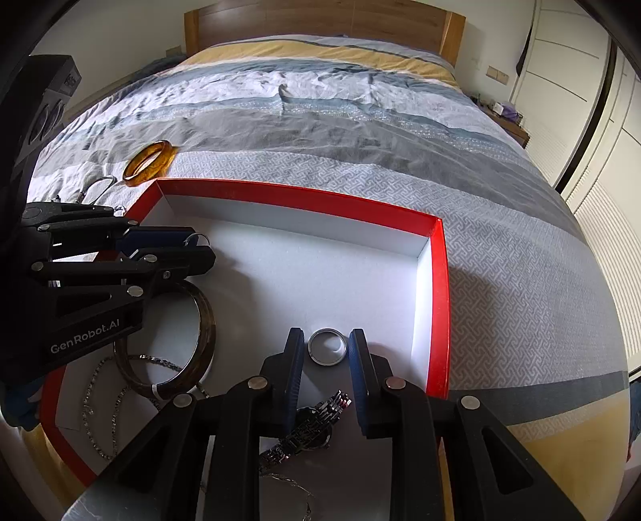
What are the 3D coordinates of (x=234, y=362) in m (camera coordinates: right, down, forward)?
(-0.046, 0.045, 0.114)

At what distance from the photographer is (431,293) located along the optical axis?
0.124 m

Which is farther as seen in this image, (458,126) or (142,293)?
(458,126)

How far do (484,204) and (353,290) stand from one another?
16.7 centimetres

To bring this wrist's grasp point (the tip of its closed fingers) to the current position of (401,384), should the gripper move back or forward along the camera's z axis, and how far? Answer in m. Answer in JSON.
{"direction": "back", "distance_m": 0.055}

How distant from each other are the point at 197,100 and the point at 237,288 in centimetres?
51.8

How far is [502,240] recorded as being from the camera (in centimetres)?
16.9

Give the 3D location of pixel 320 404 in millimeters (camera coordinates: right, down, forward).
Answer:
(-3, 60, 101)

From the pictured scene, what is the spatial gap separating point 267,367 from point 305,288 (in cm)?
5.8

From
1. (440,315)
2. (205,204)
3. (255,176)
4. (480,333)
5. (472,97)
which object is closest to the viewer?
(440,315)

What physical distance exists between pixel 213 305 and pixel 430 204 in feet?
0.568

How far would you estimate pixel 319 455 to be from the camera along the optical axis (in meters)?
0.092

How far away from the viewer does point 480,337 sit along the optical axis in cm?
12.4

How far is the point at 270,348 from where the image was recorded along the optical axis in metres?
0.119

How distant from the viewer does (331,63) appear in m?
0.680

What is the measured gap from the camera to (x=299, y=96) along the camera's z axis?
366 millimetres

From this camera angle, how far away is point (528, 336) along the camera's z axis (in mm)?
122

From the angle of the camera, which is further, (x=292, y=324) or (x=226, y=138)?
(x=226, y=138)

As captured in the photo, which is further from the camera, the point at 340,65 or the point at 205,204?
the point at 340,65

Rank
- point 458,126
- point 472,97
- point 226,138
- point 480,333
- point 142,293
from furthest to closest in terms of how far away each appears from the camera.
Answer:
point 472,97 → point 458,126 → point 226,138 → point 480,333 → point 142,293

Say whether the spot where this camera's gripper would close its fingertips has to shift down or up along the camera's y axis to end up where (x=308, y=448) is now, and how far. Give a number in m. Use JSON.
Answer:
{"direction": "down", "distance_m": 0.042}

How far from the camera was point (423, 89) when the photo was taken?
0.569m

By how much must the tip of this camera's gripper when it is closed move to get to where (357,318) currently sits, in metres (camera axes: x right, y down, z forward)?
(0.016, -0.012, 0.001)

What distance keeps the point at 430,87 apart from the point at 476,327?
2.858ft

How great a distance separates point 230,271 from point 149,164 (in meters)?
0.190

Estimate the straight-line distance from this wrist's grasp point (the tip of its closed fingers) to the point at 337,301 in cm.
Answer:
2.2

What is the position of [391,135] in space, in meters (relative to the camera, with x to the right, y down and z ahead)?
(0.081, -0.170, 0.264)
